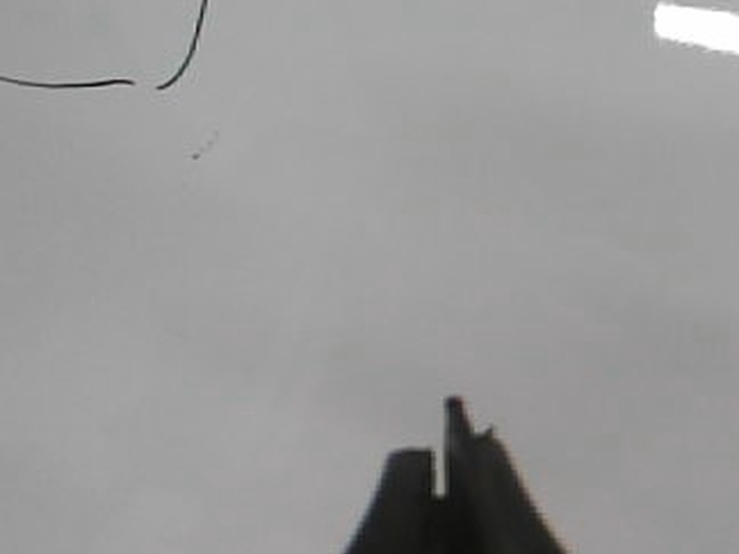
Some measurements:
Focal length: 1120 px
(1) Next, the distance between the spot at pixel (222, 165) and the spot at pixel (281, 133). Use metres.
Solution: I get 0.024 m.
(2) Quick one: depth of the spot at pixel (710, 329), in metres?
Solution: Looks like 0.331 m.
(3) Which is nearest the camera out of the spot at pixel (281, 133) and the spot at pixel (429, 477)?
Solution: The spot at pixel (429, 477) is nearer.
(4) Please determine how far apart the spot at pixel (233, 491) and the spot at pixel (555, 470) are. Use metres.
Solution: About 0.110 m apart.
